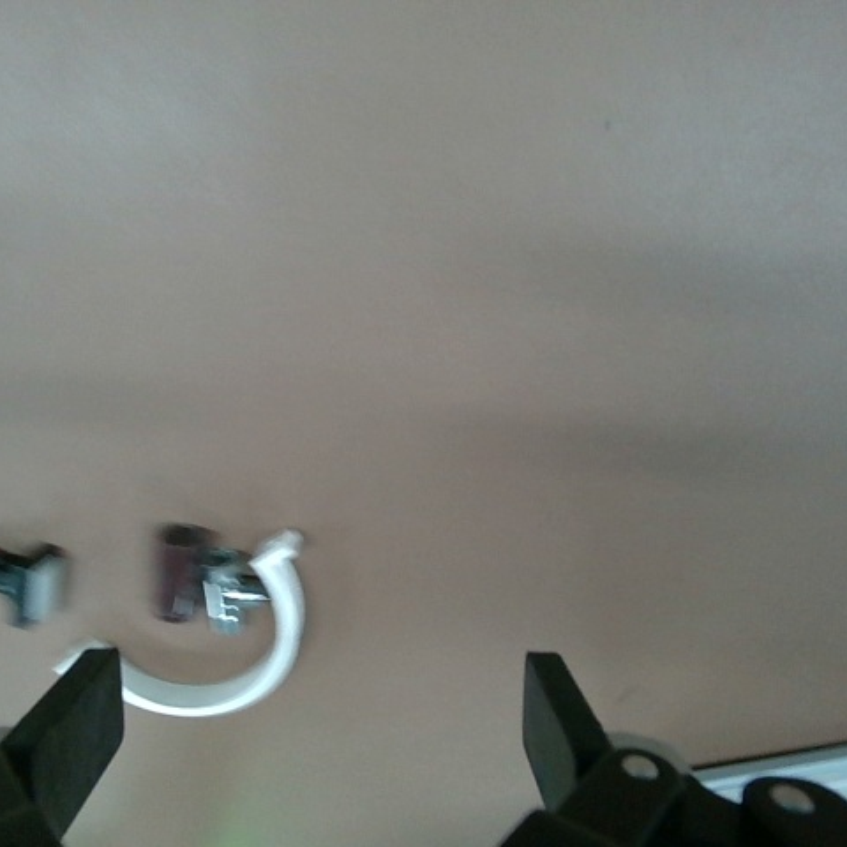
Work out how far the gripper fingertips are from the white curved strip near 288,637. 31 cm from the fingertips.
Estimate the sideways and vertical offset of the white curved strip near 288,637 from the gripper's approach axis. It's 4 cm left and 11 cm down in the gripper's frame.
